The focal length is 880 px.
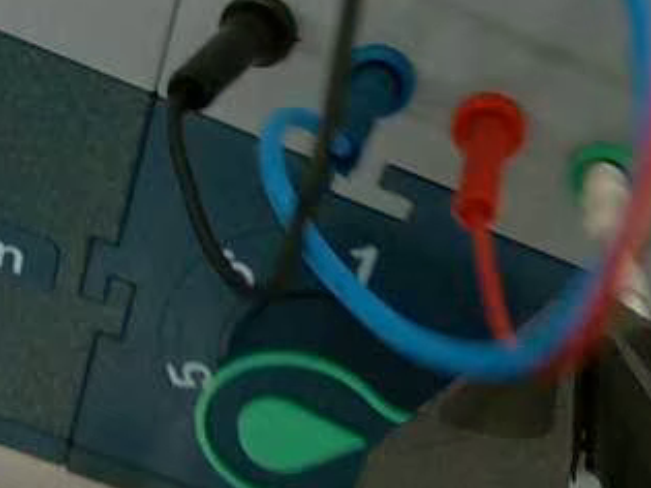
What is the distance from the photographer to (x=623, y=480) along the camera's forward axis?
0.11 m

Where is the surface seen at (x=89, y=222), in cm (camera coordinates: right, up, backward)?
(-4.7, 0.5, -19.8)

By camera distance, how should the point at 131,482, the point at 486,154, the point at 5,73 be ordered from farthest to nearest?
the point at 131,482
the point at 5,73
the point at 486,154

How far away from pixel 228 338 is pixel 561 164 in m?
0.09

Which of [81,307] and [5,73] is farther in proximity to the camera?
[81,307]

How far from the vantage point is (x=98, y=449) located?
23.5 cm

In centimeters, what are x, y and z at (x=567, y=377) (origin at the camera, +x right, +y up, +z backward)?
(2.9, -1.6, -10.2)

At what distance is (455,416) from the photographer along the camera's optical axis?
0.09 metres

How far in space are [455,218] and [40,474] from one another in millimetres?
137

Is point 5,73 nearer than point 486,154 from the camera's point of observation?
No

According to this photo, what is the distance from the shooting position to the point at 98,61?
6.98 inches

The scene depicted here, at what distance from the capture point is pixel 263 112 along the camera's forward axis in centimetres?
17.4

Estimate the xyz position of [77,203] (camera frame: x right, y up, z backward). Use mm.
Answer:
(-49, 9, -197)

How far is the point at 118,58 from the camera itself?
17.6cm

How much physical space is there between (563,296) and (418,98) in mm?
52

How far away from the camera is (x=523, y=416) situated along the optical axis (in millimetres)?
91

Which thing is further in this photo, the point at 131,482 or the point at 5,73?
the point at 131,482

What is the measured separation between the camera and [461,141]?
0.533 feet

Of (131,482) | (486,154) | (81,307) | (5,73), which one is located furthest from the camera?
(131,482)

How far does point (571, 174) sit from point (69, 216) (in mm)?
104

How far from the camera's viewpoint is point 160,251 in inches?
7.78

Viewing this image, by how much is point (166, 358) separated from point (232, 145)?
0.193 feet

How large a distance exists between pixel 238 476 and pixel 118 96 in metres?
0.08
